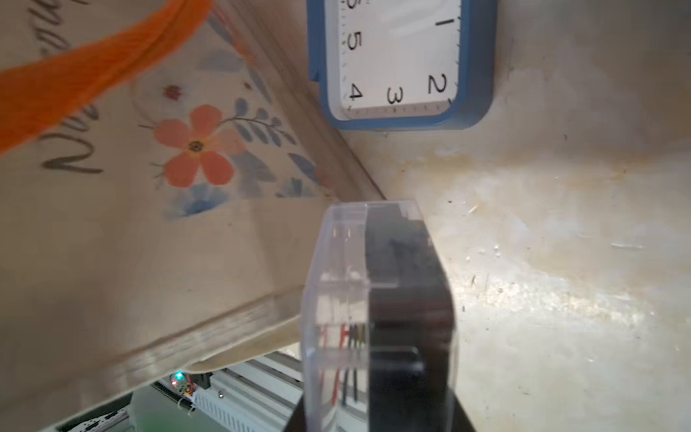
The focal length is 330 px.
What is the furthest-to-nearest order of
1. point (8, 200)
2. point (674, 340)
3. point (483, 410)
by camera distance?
point (483, 410)
point (674, 340)
point (8, 200)

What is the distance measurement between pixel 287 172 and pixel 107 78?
84mm

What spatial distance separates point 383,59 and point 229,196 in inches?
4.52

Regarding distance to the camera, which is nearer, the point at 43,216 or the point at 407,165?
the point at 43,216

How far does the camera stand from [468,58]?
0.157 metres

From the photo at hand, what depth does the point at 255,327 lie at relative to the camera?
0.146m

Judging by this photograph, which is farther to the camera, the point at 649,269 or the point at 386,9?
the point at 386,9

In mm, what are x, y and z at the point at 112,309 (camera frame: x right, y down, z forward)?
(-86, 32, 129)

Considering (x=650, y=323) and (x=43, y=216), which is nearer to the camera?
(x=43, y=216)

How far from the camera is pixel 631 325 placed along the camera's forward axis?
0.525 feet

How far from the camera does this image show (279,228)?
16.8cm

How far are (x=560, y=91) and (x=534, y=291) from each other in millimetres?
105

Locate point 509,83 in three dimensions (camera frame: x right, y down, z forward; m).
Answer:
(0.093, -0.069, 0.177)

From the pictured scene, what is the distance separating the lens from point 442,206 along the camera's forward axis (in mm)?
214

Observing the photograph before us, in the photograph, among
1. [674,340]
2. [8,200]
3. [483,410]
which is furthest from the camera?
[483,410]

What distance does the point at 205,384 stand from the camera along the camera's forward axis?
459 mm

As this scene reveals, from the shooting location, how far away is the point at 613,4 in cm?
14.5

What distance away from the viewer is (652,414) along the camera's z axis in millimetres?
161

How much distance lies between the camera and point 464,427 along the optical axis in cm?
7.2

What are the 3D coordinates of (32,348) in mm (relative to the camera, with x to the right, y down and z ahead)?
(-102, 40, 115)

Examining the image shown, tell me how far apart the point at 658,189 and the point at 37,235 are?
0.256m

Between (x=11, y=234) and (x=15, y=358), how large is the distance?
37 millimetres

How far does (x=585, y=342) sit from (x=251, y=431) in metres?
0.382
